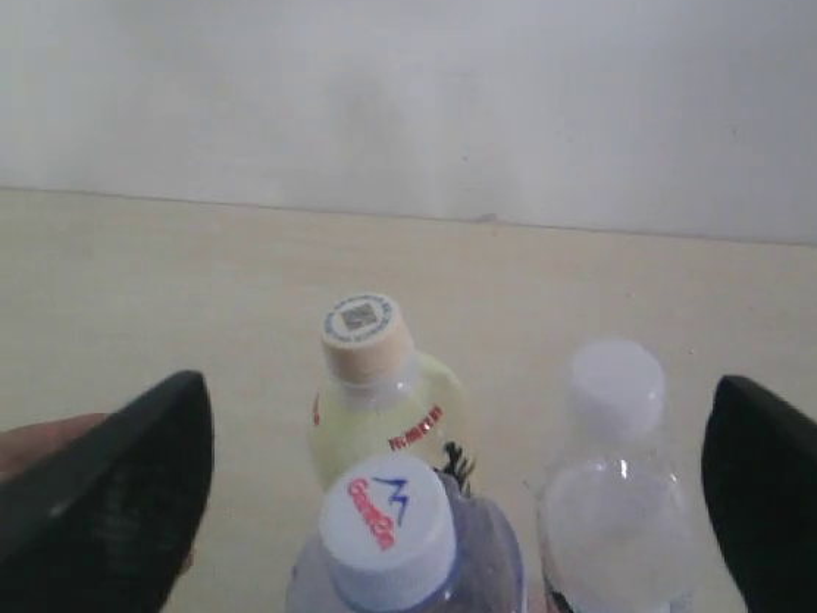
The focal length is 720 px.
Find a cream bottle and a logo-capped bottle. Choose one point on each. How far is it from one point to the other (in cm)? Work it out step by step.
Cream bottle: at (390, 424), depth ~ 26.0 cm
Logo-capped bottle: at (384, 524), depth ~ 17.3 cm
Difference across the image ~ 0.8 cm
Depth difference = 26.0 - 17.3 = 8.7 cm
Total distance = sqrt(difference across the image**2 + depth difference**2) = sqrt(0.8**2 + 8.7**2) = 8.7 cm
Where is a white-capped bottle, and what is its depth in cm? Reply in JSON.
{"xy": [614, 393], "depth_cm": 23.1}
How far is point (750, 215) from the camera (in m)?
0.61
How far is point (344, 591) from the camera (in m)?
0.17
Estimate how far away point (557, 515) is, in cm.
26.4
